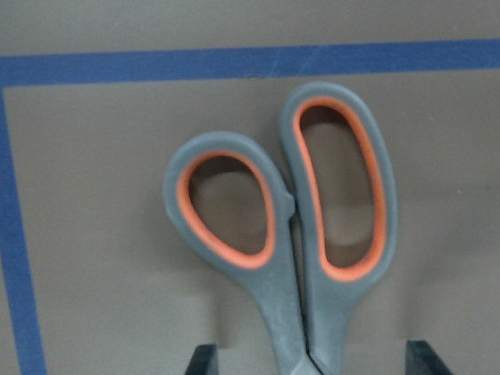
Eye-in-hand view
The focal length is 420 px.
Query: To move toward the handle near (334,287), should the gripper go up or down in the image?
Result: up
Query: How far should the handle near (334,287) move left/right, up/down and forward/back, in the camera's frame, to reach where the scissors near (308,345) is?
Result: 0.9 centimetres to the left, 2.3 centimetres down, 0.6 centimetres forward
